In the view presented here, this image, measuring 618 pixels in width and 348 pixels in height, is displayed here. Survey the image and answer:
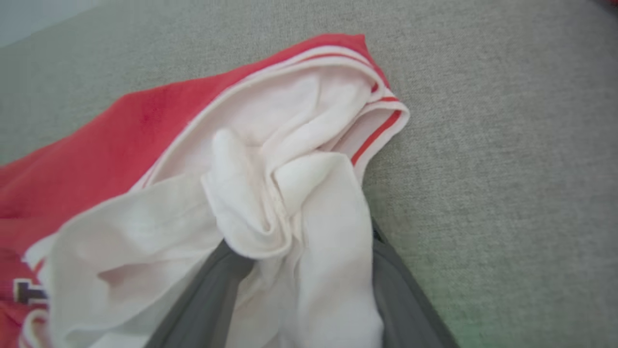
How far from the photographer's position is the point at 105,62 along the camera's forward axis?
0.171 m

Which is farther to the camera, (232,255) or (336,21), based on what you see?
(336,21)

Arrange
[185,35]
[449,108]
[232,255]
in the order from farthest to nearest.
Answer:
[185,35] → [449,108] → [232,255]

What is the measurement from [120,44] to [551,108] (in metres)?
0.265

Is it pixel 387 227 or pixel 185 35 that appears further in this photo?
pixel 185 35

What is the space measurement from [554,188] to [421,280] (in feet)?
0.205

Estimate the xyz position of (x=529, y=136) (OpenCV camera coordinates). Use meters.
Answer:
(0.090, -0.015, 0.094)

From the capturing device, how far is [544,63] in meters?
0.102

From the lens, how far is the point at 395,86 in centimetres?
11.1

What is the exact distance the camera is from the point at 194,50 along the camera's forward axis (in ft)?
0.498

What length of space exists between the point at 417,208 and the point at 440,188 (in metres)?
0.012

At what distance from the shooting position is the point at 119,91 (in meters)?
0.156

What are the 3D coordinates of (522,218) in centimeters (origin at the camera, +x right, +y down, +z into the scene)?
(8.0, 1.7, 8.7)

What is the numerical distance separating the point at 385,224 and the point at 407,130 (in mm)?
42

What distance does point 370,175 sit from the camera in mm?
101

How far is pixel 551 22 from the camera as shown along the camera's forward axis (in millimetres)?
108

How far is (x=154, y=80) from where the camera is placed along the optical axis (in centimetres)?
15.1

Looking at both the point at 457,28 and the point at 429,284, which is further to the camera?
the point at 457,28

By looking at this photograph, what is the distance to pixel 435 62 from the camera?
0.365 feet

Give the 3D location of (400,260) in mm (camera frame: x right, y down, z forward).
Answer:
(29, 28, 76)

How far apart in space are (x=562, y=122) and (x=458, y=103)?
41 mm

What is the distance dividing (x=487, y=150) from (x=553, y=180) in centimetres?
2.6

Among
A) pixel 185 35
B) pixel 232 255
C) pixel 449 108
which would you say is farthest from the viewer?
pixel 185 35
